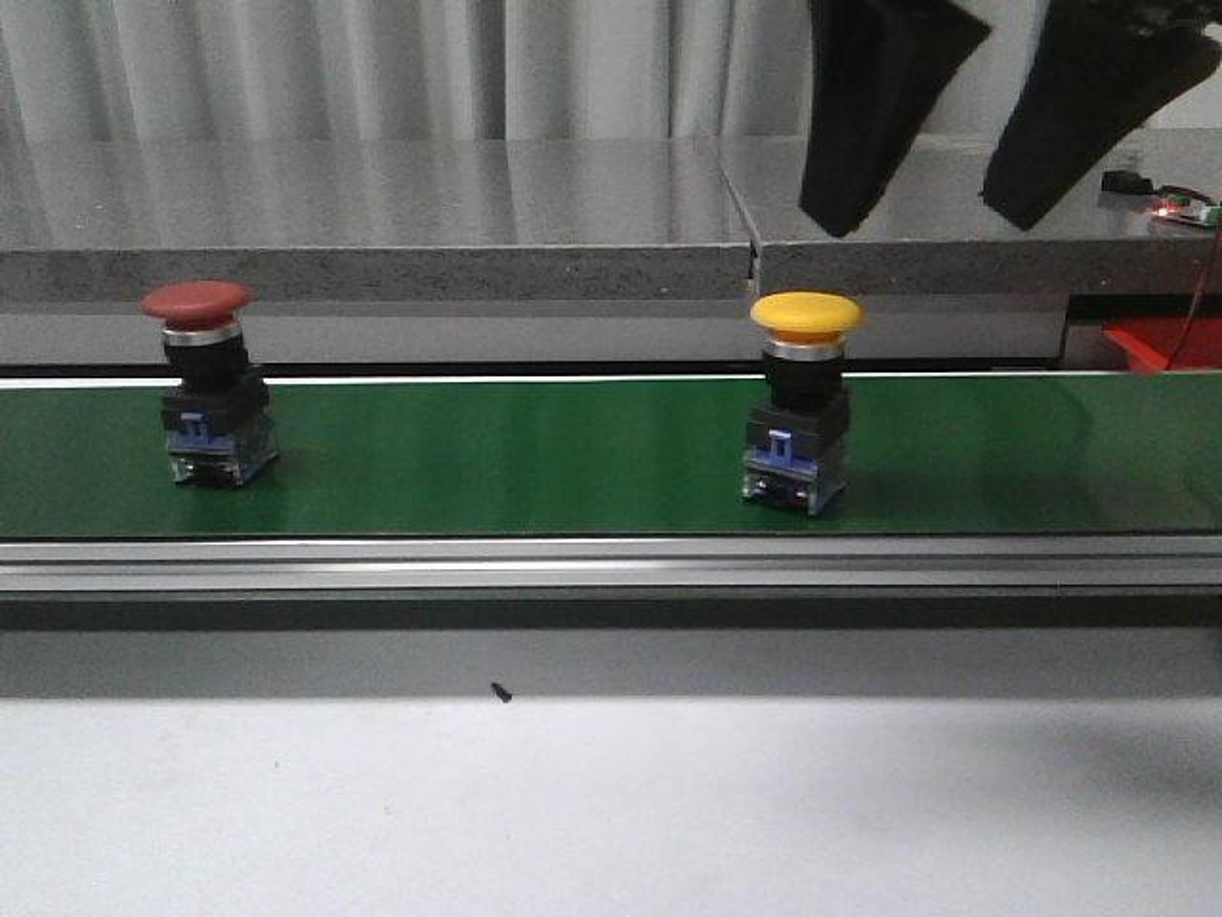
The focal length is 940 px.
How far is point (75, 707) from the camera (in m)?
0.356
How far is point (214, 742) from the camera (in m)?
0.340
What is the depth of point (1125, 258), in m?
0.628
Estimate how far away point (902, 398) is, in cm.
44.3
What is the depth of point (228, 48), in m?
1.286
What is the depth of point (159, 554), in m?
0.350
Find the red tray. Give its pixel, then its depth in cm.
(1142, 337), 66.2 cm
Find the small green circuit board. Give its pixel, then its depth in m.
(1171, 199), 0.661 m
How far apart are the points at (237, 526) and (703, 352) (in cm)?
41.3
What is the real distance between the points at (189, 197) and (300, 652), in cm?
112.9
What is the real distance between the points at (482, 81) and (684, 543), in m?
1.053
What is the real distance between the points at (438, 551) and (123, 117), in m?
1.279
